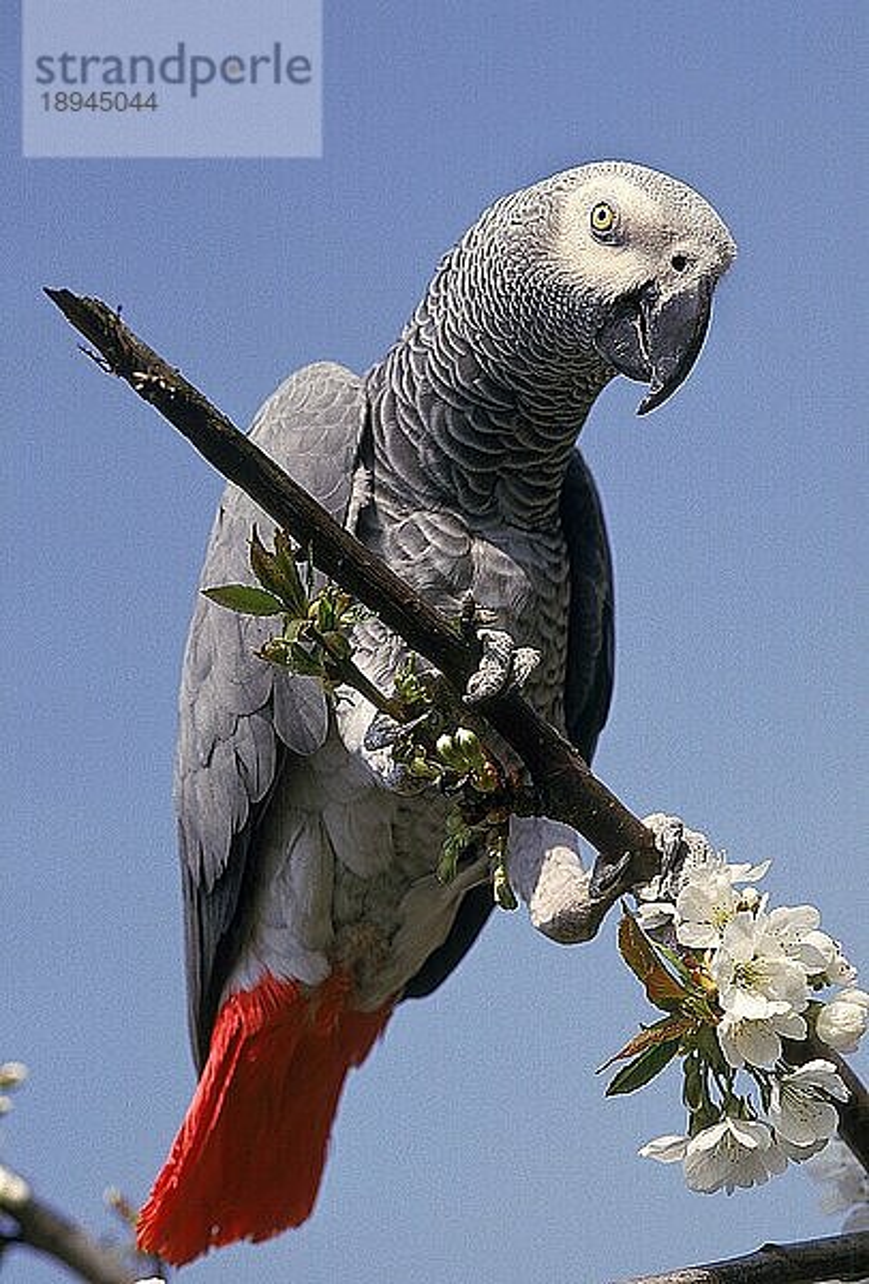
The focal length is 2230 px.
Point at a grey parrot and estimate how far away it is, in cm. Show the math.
Pixel: (311, 760)
Edge pixels: (174, 1257), (611, 161)
Size in pixels = sqrt((611 - 174)^2 + (1257 - 161)^2) = 1180 px
Physical size ≈ 31.5 cm
Distance = focal length * physical size / size in pixels = 2230 * 31.5 / 1180 = 59.5 cm
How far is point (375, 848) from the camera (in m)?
0.60
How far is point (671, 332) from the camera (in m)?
0.51
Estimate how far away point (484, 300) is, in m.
0.57
